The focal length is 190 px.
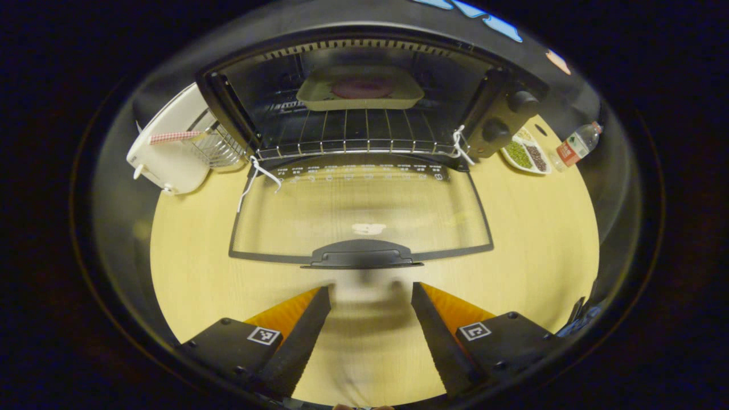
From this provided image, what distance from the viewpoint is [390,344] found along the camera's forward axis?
14.4cm

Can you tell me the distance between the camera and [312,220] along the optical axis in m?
0.20

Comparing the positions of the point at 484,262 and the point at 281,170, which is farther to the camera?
the point at 281,170

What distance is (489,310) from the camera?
0.500ft

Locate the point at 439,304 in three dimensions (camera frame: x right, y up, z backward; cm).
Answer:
(5.1, -7.5, -10.1)

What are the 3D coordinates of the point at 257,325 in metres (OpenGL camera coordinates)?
(-0.063, -0.078, -0.072)

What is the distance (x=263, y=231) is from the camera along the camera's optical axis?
197 mm

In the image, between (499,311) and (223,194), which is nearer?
(499,311)

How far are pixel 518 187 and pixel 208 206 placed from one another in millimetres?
516

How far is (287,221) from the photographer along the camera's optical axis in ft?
0.66

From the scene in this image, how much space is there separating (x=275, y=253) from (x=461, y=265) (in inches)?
8.47

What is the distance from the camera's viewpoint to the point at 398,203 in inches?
8.24

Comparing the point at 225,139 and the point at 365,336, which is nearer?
the point at 365,336

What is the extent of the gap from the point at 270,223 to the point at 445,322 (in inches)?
8.29

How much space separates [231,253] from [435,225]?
26.0 cm

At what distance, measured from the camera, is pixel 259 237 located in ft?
0.64

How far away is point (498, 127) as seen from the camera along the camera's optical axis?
15.0 cm

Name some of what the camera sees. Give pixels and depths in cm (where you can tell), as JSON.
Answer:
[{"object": "water bottle", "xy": [577, 145]}, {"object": "white appliance", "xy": [168, 147]}, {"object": "wire rack", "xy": [353, 134]}, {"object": "black electric oven", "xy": [501, 109], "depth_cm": 12.5}]
